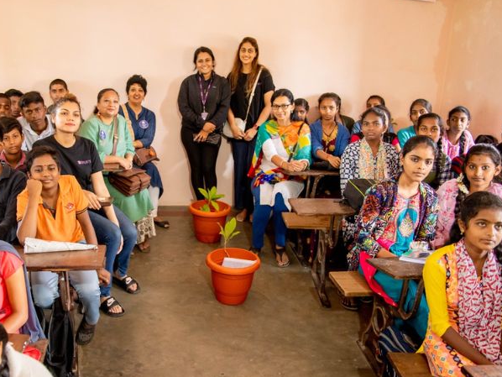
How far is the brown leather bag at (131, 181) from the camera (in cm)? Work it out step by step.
Opposite edges: (110, 183), (149, 176)
Real size ≈ 34.3 cm
Size in pixels = √((149 - 110)² + (183 - 176)²) = 40 px
Focal length ≈ 490 px
Distance from the camera = focal length × real size / size in pixels = 490 × 34.3 / 40 = 420.2 cm
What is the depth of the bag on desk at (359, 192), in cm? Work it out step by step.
Opposite edges: (373, 180), (354, 211)
Real size ≈ 26.8 cm
Size in pixels = √((373 - 354)² + (211 - 180)²) = 36 px
Distance from the camera = focal length × real size / size in pixels = 490 × 26.8 / 36 = 364.8 cm
